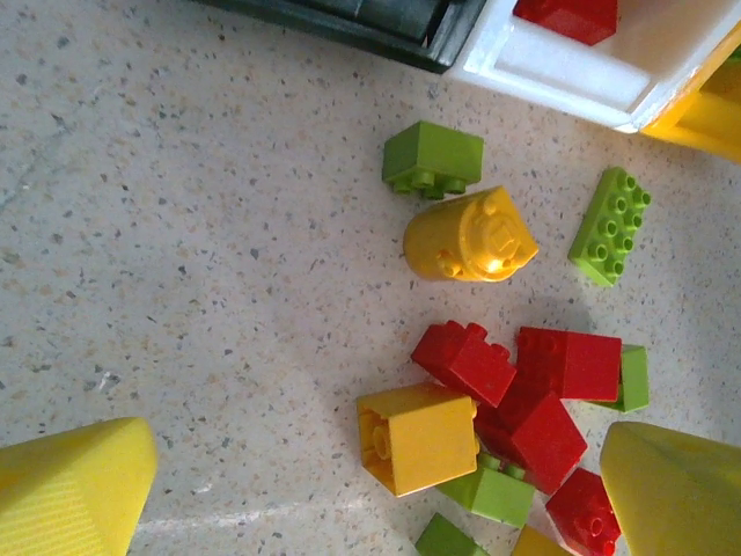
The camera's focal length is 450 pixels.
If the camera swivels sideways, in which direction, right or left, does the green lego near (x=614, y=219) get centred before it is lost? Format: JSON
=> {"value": "right"}
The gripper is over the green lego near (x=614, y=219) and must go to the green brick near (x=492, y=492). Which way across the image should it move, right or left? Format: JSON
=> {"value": "left"}
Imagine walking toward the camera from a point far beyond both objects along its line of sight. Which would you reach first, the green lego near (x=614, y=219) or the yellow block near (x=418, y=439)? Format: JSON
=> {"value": "the green lego"}
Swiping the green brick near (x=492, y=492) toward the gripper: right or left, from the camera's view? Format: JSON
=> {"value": "left"}
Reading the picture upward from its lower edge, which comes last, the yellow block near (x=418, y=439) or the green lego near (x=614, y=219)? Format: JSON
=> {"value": "the green lego"}
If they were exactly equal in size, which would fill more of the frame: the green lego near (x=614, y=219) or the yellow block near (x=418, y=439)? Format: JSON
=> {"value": "the yellow block"}
